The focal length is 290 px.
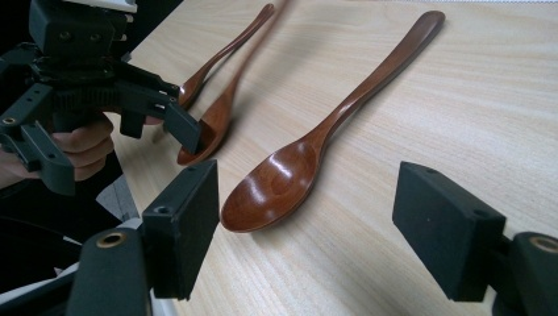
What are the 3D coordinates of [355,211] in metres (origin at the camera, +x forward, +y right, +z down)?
(0.140, 0.038, 0.026)

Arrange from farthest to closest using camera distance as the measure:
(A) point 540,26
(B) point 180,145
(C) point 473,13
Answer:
1. (B) point 180,145
2. (C) point 473,13
3. (A) point 540,26

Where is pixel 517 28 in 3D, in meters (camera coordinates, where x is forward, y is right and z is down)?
(0.150, 0.127, -0.068)

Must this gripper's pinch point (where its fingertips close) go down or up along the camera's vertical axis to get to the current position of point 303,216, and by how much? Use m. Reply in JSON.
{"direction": "down", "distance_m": 0.025}

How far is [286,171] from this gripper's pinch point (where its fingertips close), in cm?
5.0

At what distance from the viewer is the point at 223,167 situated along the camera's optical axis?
211 mm

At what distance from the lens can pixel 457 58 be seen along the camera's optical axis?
15.9 cm

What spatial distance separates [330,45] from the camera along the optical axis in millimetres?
227

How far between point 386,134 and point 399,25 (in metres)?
0.094

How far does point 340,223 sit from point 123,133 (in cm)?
20.6

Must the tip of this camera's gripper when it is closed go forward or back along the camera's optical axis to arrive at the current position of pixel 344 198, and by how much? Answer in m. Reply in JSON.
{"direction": "forward", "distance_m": 0.035}

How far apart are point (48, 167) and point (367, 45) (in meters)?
0.210

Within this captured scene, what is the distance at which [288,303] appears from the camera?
0.434 ft

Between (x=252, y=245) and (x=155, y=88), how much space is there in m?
0.167

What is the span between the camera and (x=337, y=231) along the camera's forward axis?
0.459 feet

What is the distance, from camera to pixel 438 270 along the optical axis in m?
0.074

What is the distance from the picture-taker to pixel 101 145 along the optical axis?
24.6 cm

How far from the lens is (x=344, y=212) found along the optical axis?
0.470 ft

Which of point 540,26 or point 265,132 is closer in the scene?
point 540,26

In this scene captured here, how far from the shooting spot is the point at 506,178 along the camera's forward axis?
4.54 inches

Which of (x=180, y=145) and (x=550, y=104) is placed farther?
(x=180, y=145)

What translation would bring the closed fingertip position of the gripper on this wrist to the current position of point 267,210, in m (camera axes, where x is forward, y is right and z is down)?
(0.040, -0.015, 0.021)

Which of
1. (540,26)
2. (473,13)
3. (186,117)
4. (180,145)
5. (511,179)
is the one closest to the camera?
(511,179)

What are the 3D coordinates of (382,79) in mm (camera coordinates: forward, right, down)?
(169, 61, -46)

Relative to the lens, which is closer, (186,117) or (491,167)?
(491,167)

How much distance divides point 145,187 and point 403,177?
0.735ft

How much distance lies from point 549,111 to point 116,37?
27.4 cm
